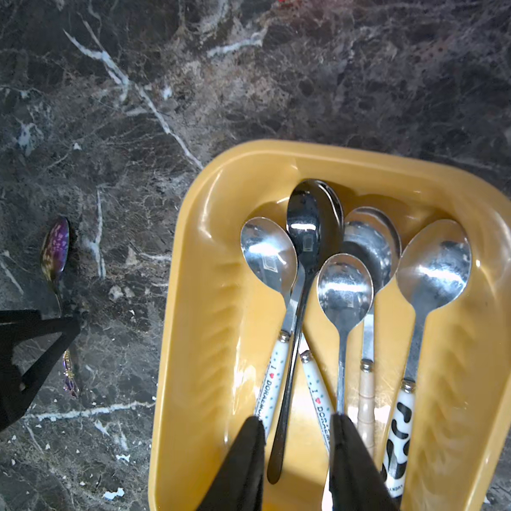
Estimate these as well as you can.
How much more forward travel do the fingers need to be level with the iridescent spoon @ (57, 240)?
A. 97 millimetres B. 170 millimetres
B
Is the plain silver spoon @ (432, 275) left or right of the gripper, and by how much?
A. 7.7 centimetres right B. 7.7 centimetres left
A
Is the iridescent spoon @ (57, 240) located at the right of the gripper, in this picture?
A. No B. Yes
A
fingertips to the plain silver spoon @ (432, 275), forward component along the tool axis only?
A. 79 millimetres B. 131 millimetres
A
